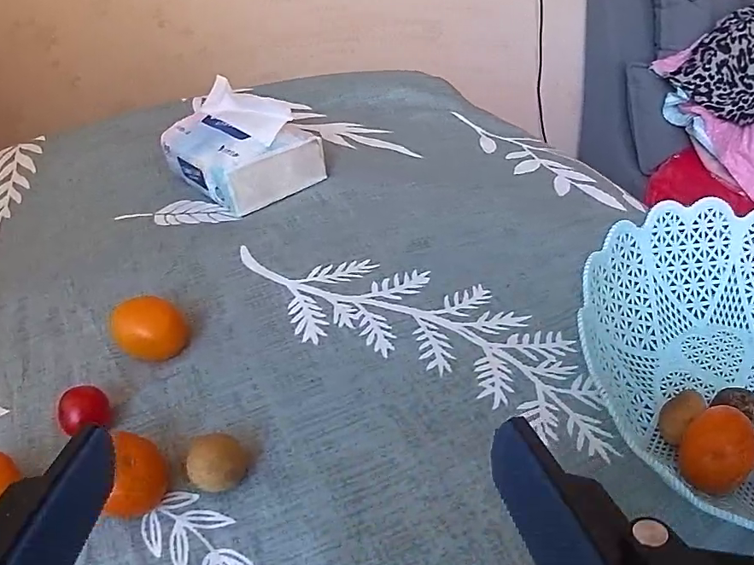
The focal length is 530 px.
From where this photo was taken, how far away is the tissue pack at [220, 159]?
Around 395 millimeters.
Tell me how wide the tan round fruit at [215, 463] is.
About 27 millimeters.
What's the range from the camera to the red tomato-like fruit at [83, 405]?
Approximately 243 millimeters.
